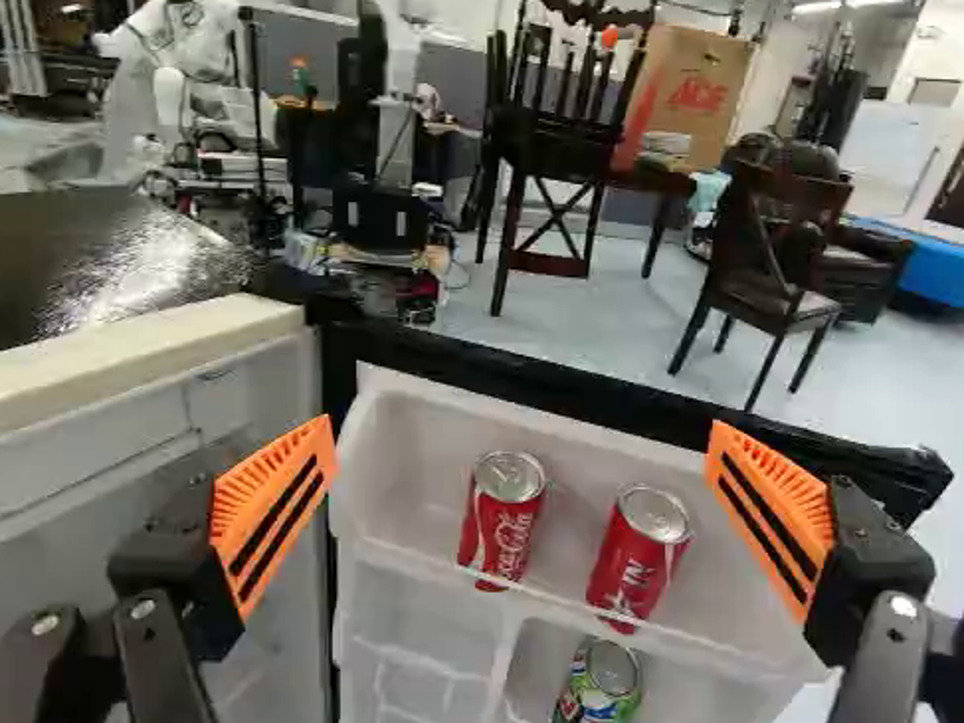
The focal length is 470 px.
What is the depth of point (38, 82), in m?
4.053
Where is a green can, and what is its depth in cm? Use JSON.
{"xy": [598, 700], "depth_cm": 40.6}
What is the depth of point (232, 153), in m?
2.130
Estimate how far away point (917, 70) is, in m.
6.327
